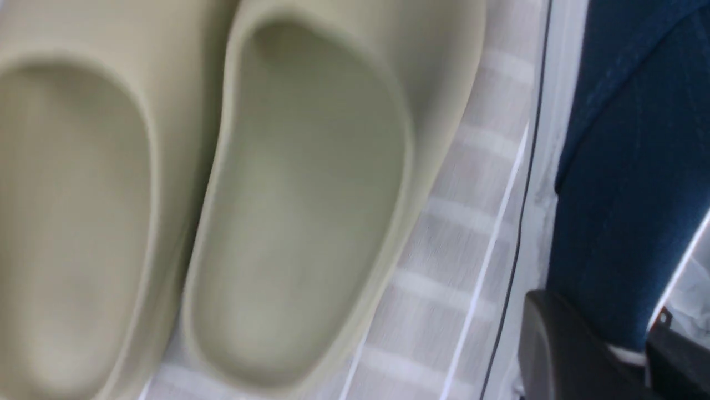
[request] Is it more than 130 mm from the camera to the spot at (290,374)? Answer in JSON.
[reply] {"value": true}
[request] For my depth test, please say which of the spot at (199,349) and the spot at (611,294) is the farther object. Answer in JSON.
[reply] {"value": "spot at (199,349)"}
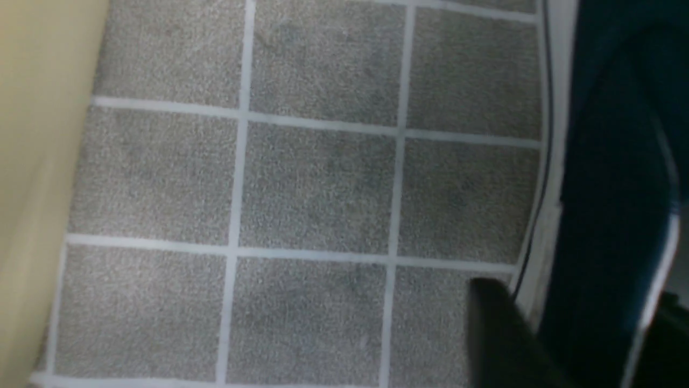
[request] Is it more than 200 mm from the camera to the spot at (98,62)? Answer in JSON.
[reply] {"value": false}
[request] For my depth test, please say which of the spot at (229,200) and the spot at (16,53) is the farther object. Answer in JSON.
[reply] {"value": "spot at (229,200)"}
